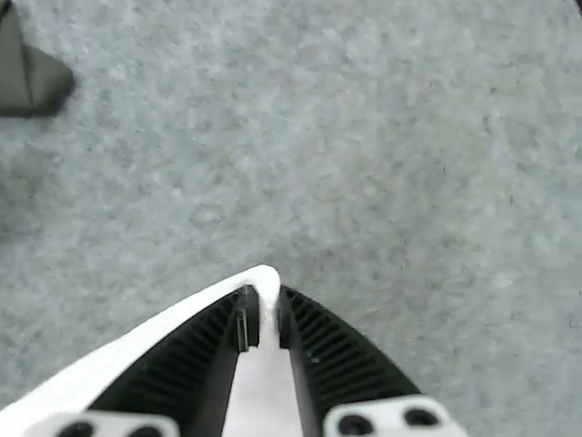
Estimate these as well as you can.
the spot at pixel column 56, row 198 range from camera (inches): 6
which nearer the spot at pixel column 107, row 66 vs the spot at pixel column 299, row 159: spot at pixel column 107, row 66
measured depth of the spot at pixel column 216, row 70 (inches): 6
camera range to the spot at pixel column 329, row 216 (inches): 7
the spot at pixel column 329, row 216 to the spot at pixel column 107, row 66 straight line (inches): 4
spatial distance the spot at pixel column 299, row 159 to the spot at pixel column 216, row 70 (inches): 2
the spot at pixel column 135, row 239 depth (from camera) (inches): 6
